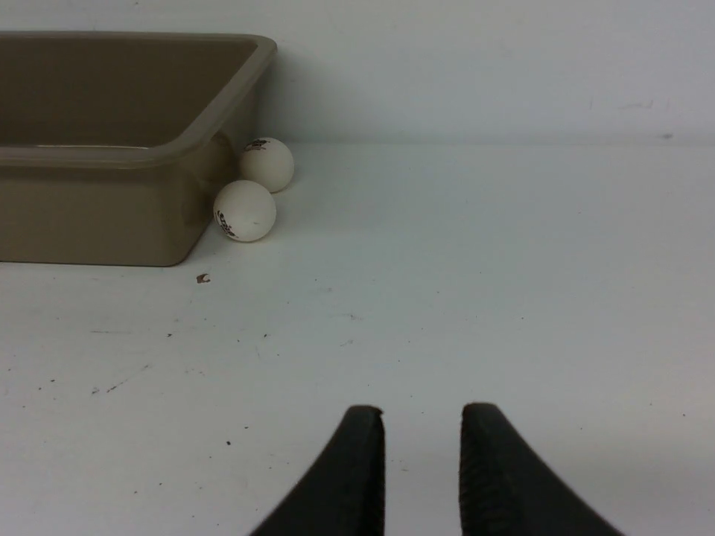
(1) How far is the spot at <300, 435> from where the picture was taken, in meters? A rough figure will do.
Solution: Roughly 0.32 m.
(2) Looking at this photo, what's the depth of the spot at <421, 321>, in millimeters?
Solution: Roughly 386 mm from the viewpoint.
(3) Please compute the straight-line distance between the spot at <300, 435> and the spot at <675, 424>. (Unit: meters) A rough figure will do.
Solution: Roughly 0.18 m in a straight line.
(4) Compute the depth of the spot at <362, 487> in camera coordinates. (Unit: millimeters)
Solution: Close to 87 mm.
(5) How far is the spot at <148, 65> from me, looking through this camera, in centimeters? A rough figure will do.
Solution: Approximately 56 cm.
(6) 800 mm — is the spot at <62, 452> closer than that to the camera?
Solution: Yes
